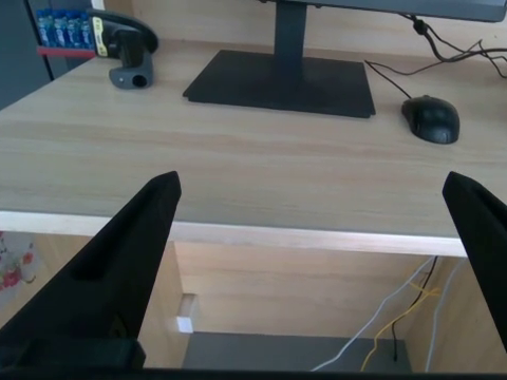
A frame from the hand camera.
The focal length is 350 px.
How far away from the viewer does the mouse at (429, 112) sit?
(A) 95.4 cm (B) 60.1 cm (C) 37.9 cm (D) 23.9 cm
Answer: C
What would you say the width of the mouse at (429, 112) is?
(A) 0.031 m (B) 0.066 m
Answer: B
